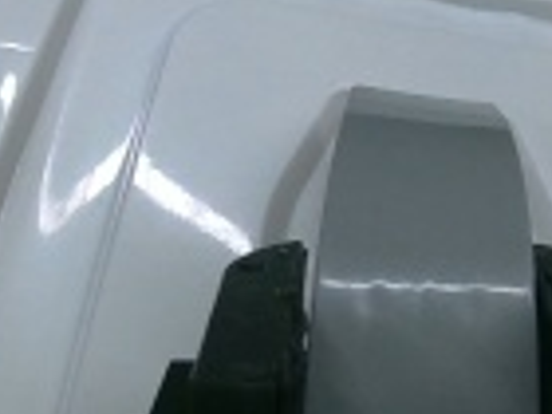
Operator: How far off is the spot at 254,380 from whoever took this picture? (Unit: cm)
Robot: 7.2
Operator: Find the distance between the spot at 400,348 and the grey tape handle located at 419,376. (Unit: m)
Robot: 0.003
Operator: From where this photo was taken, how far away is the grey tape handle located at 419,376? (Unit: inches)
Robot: 3.4
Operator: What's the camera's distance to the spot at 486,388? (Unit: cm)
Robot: 8.5
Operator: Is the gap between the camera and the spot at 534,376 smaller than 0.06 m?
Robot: Nope.
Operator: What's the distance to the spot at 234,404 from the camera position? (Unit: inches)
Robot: 2.8
